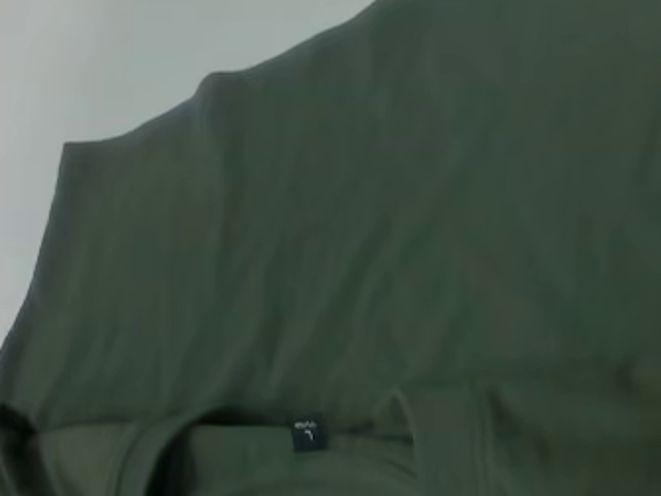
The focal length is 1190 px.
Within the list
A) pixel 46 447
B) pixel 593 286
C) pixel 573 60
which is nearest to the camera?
pixel 593 286

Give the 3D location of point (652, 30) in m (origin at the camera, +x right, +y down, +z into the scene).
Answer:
(0.122, -0.082, 0.451)

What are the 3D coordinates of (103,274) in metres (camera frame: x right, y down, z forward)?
(-0.120, 0.014, 0.643)

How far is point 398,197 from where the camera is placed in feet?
1.635

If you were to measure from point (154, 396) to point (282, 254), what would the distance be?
88 mm

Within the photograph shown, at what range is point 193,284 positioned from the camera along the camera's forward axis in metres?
0.575

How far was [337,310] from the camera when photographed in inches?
19.01

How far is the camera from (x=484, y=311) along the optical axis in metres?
0.427

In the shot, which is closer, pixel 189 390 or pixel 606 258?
pixel 606 258

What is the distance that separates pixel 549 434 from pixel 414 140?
179mm

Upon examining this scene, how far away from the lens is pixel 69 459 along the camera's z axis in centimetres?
56.2

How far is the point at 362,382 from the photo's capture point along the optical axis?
0.451 meters

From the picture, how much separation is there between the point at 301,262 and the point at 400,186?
0.056 m

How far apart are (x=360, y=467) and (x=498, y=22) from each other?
0.693 ft

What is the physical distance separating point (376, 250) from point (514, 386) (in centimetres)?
11.1

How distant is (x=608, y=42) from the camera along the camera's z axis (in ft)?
1.525

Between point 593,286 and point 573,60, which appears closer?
point 593,286

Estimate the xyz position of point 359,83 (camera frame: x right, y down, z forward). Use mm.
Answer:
(14, -78, 574)

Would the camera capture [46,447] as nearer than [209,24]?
Yes

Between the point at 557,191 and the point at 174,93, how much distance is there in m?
0.334

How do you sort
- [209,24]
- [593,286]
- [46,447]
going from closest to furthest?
[593,286], [46,447], [209,24]

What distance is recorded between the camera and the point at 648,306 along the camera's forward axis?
37.8cm

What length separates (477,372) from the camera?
1.353 feet
